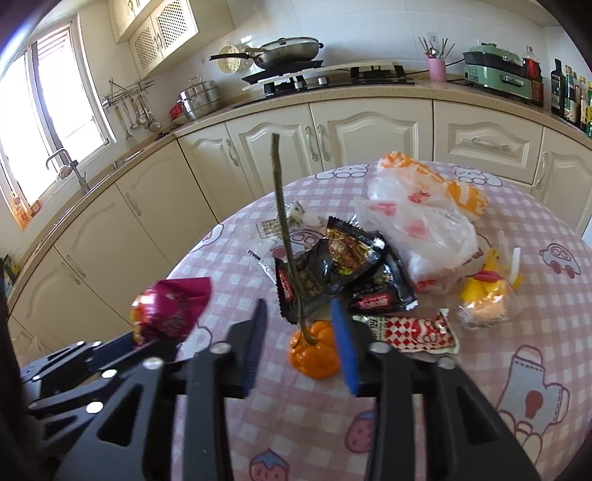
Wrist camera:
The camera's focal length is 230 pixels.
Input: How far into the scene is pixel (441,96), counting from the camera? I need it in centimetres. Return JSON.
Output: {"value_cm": 45.0}
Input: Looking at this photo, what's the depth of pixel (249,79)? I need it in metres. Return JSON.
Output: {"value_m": 0.814}
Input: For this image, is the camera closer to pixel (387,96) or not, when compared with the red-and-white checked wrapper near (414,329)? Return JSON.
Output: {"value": false}
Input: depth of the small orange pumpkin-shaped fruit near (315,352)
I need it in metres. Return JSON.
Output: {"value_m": 0.130}
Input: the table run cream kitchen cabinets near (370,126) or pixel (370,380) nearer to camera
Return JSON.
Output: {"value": "pixel (370,380)"}
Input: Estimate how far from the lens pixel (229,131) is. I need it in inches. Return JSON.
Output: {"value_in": 35.1}
